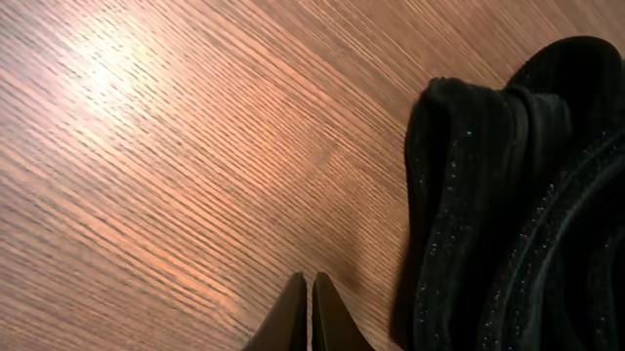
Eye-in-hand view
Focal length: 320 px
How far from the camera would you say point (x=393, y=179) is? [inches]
Roughly 6.8in.

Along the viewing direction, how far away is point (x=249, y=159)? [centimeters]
Roughly 14.7cm.

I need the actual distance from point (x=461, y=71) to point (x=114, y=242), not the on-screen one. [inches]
Roughly 7.9in.

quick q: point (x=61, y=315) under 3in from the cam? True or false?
False.

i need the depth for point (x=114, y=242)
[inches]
Roughly 5.1in.

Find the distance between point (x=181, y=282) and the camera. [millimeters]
Roughly 138mm.

